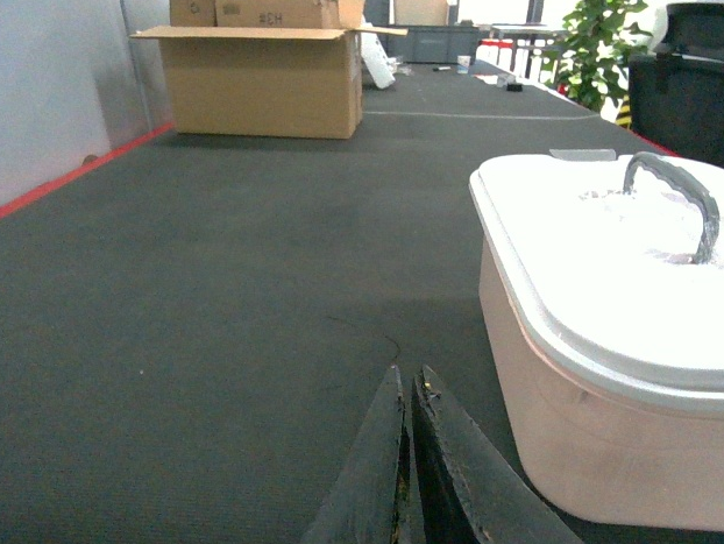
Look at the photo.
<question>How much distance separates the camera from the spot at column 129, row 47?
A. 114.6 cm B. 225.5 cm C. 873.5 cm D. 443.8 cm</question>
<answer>A</answer>
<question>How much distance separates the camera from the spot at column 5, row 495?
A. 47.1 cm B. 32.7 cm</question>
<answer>B</answer>
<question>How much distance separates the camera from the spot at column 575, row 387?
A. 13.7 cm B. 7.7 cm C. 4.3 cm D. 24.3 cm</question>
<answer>D</answer>
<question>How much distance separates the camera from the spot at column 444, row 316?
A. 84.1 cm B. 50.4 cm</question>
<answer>B</answer>
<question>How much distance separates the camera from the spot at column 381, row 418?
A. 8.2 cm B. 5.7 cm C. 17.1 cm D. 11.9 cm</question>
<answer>A</answer>
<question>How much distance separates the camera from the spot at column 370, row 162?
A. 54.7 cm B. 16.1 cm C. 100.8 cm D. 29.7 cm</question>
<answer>C</answer>
